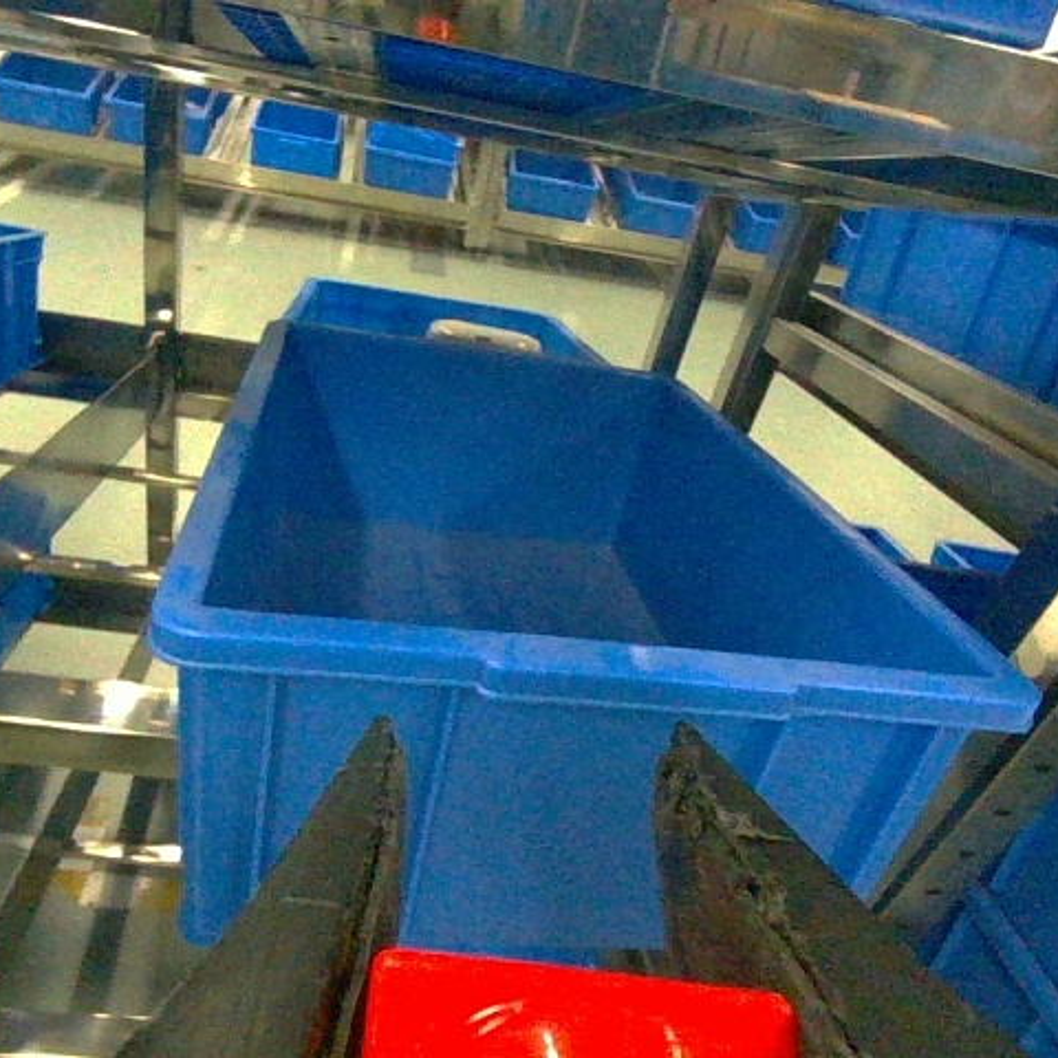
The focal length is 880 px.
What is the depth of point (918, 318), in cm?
104.1
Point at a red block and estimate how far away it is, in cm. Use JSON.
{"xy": [578, 1006], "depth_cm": 6.5}
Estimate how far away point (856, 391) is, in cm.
89.6
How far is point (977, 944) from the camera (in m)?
0.753
